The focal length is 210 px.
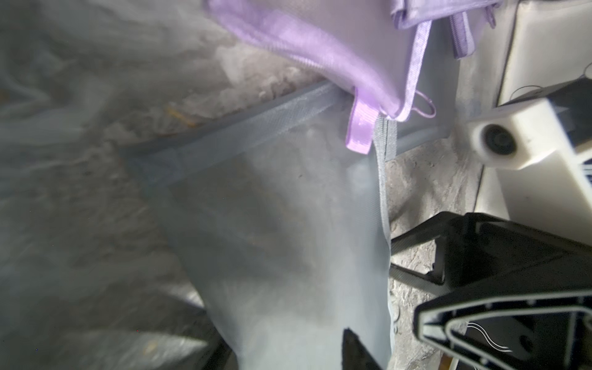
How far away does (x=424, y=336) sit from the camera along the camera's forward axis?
0.125 metres

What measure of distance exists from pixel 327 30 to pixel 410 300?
0.807 feet

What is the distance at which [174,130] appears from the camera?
61 mm

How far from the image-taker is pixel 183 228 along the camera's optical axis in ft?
0.239

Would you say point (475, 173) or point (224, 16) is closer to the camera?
point (224, 16)

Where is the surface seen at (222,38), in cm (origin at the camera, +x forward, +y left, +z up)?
(6.0, 2.0, 3.7)

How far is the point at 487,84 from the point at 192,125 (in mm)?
282

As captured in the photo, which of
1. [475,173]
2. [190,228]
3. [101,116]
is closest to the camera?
[101,116]

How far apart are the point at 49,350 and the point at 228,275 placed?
0.053m

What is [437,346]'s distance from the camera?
124 mm

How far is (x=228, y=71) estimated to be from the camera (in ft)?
0.209

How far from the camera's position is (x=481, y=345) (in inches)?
4.65

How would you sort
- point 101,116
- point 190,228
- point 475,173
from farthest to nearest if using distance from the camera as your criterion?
point 475,173, point 190,228, point 101,116

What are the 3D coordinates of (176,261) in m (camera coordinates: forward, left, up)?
(0.075, 0.041, -0.029)

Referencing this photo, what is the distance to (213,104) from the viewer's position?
65 mm

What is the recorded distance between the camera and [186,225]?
0.240 feet

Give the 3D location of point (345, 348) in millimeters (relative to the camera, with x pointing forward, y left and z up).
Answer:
(86, -23, -68)

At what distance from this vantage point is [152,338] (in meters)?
0.078

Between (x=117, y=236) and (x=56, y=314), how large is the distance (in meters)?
0.025

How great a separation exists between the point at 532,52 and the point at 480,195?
177 millimetres

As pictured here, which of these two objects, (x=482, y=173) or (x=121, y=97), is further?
(x=482, y=173)

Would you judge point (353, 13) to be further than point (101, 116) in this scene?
Yes

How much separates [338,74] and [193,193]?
0.067m
